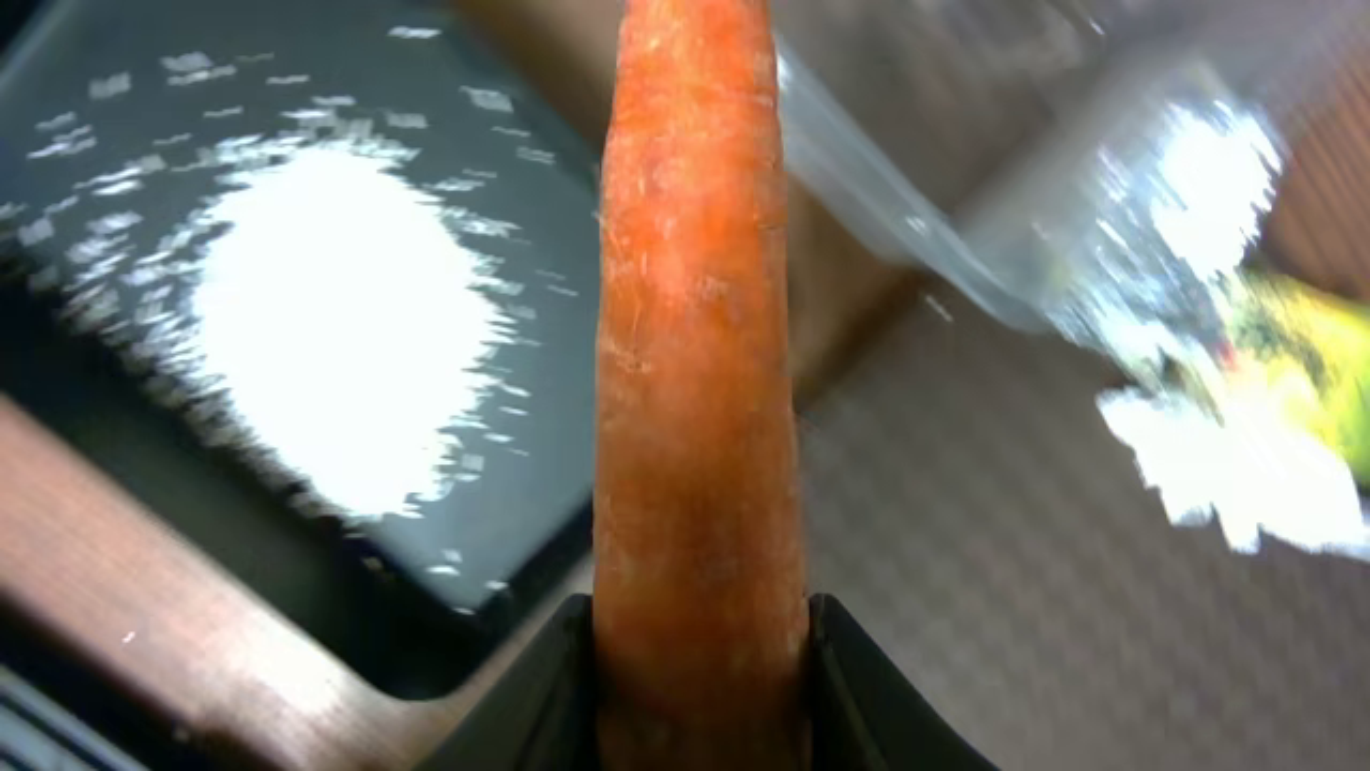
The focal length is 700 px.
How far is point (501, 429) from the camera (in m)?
0.264
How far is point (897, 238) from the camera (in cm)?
25.8
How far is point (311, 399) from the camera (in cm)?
25.8
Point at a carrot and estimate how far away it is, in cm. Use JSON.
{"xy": [701, 611], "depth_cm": 7.7}
